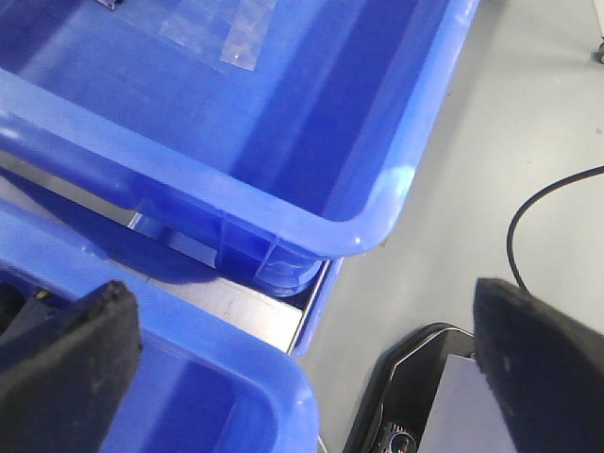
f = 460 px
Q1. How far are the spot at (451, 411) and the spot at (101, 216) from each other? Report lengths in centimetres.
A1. 37.4cm

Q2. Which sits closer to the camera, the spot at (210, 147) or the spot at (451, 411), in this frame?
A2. the spot at (210, 147)

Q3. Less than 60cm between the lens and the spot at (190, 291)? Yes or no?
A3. yes

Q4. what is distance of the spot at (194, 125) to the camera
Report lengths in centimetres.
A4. 34.5cm

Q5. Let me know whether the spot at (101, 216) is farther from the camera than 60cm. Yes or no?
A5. no

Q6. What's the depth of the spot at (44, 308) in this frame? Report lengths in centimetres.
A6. 26.1cm

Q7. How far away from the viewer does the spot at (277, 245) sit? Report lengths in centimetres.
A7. 20.8cm

